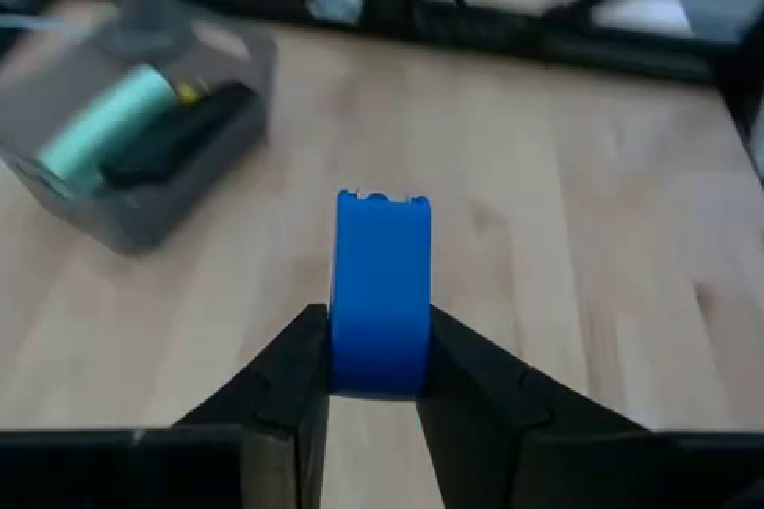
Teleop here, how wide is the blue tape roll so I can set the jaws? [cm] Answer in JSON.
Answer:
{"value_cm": 1.7}
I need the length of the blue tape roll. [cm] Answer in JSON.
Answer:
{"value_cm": 3.7}
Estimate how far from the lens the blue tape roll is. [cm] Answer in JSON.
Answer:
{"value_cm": 9.0}
